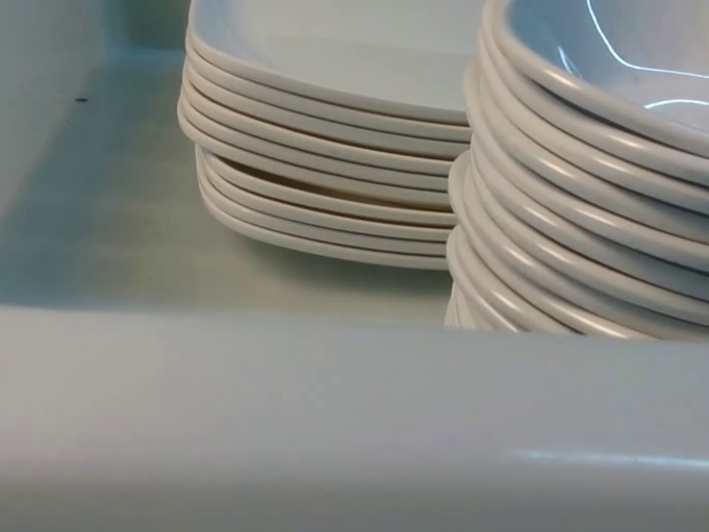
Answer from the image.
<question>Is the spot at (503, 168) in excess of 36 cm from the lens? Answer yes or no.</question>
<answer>No</answer>
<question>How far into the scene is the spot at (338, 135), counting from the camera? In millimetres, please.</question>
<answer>348 mm</answer>
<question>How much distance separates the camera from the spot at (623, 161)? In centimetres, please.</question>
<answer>18.8 cm</answer>
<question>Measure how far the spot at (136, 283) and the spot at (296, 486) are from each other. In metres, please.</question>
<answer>0.295 m</answer>
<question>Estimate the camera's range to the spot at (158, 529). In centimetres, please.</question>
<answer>11.5 cm</answer>
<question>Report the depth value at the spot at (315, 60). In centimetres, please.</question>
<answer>40.7 cm</answer>
